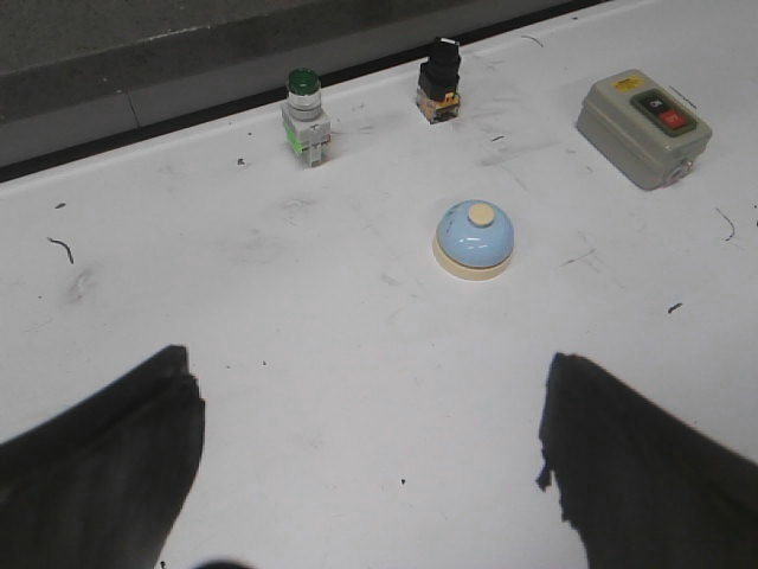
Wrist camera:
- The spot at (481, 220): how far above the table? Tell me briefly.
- Measured up from the table, the spot at (481, 220) is at 4.1 cm.
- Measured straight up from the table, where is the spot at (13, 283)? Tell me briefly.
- Relative to the table, the height of the spot at (13, 283) is 0.0 cm.
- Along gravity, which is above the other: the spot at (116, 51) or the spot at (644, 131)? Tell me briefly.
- Of the spot at (116, 51) and the spot at (644, 131), the spot at (116, 51) is higher.
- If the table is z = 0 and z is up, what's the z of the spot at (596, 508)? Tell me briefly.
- The spot at (596, 508) is 27.3 cm above the table.
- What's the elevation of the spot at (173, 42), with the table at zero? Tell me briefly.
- Relative to the table, the height of the spot at (173, 42) is 8.8 cm.
